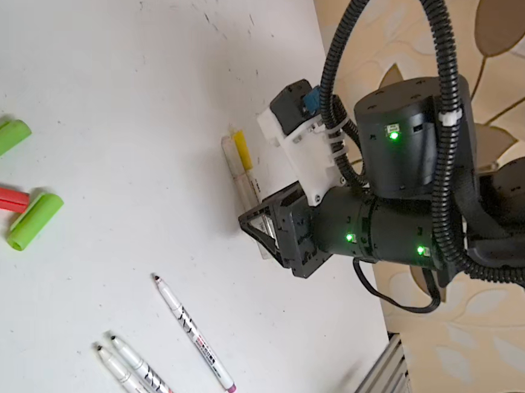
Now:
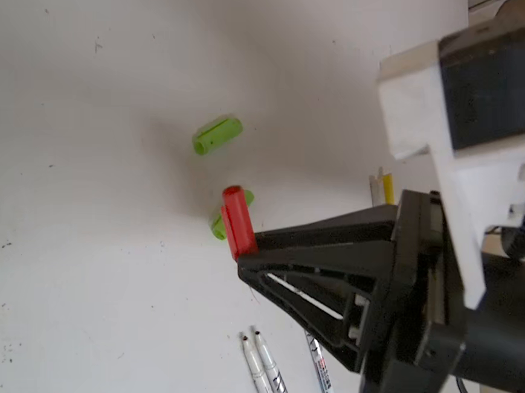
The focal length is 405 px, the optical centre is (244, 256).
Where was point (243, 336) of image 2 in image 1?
[97, 346]
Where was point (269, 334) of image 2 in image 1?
[132, 332]
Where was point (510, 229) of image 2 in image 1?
moved
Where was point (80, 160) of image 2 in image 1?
out of view
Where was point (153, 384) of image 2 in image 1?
out of view
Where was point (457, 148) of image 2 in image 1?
moved
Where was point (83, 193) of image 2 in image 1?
out of view
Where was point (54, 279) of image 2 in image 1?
out of view
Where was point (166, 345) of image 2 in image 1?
out of view
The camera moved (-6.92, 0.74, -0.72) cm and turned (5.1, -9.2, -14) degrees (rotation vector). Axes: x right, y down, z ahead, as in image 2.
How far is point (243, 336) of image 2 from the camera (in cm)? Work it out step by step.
Same point in image 1: (97, 346)
Lens distortion: small
With the camera's turn undone = (97, 346) rotated by (-5.1, 9.2, 14) degrees = (144, 349)
Shift in x = 144 - 243 = -99 px
Pixels from centre = 144 - 244 = -100 px
Depth = (focal length * move right - pixels from centre * move ahead) / shift = (405 * (-6.92) - (-100) * (-0.72)) / (-99) = (-2802.6 - 72) / (-99) = -2874.6 / (-99) = 29.0 cm
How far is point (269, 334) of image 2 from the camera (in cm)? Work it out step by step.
Same point in image 1: (132, 332)
Lens distortion: small
With the camera's turn undone = (132, 332) rotated by (-5.1, 9.2, 14) degrees = (179, 345)
Shift in x = 179 - 269 = -90 px
Pixels from centre = 179 - 244 = -65 px
Depth = (focal length * move right - pixels from centre * move ahead) / shift = (405 * (-6.92) - (-65) * (-0.72)) / (-90) = (-2802.6 - 46.8) / (-90) = -2849.4 / (-90) = 31.7 cm
